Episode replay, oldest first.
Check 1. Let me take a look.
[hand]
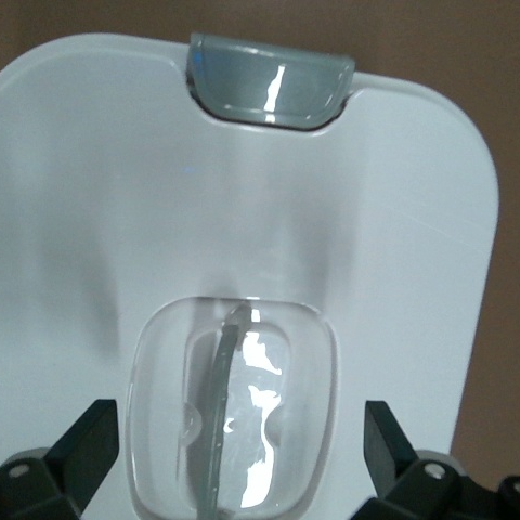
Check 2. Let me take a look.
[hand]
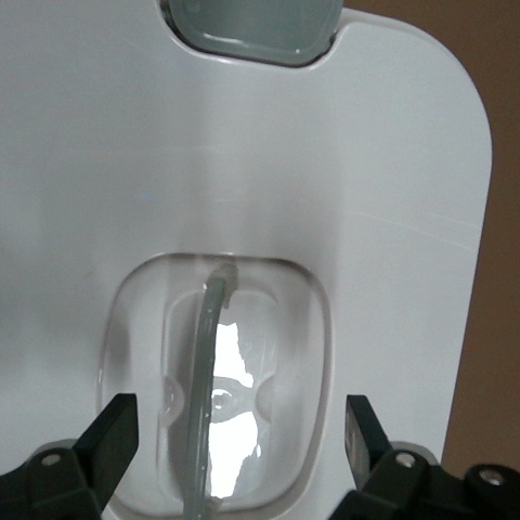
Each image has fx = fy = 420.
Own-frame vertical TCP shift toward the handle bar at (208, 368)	up
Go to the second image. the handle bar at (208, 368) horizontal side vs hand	left
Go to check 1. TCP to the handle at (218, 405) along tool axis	48 mm
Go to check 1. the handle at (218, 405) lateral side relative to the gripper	left
